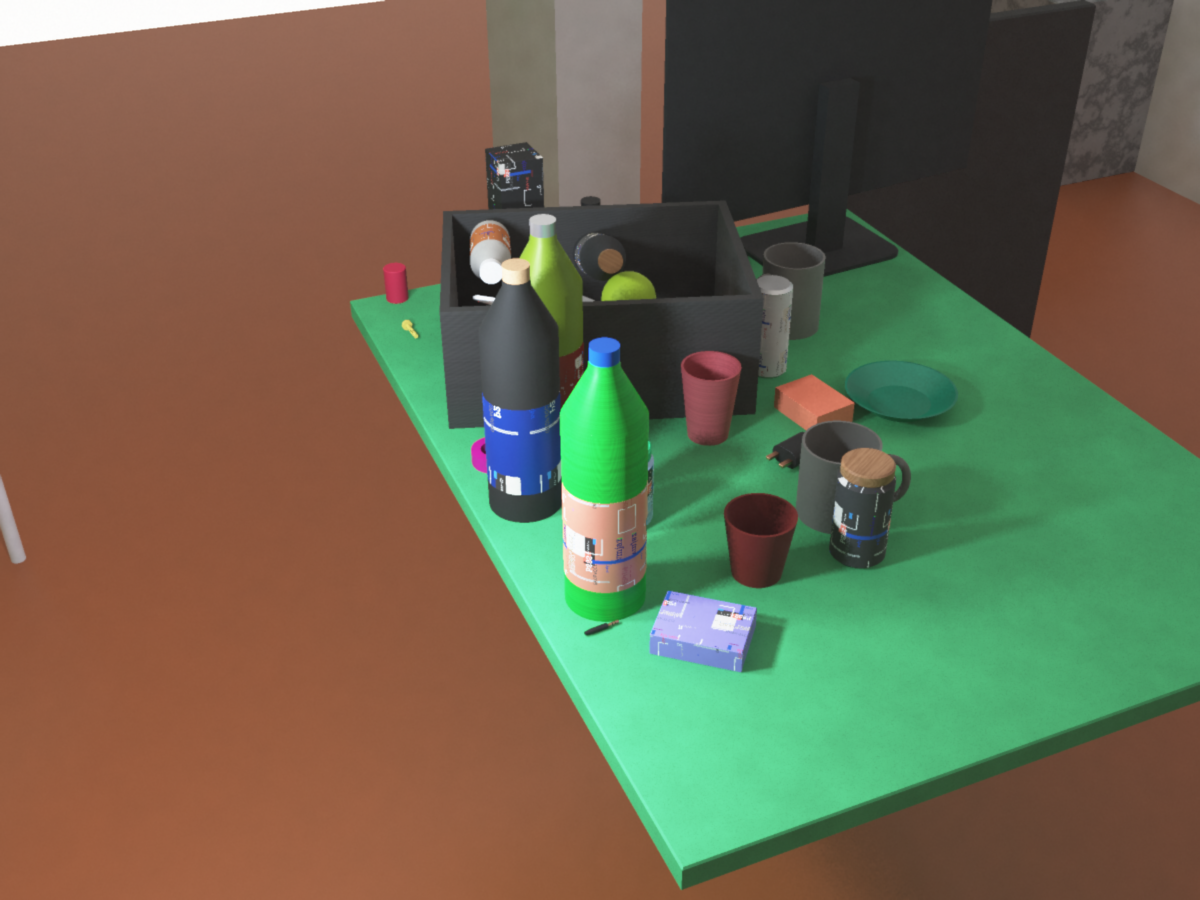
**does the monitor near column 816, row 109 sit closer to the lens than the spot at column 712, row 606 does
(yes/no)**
no

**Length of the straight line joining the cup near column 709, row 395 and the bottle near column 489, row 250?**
roughly 0.36 m

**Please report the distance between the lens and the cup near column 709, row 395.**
roughly 1.65 m

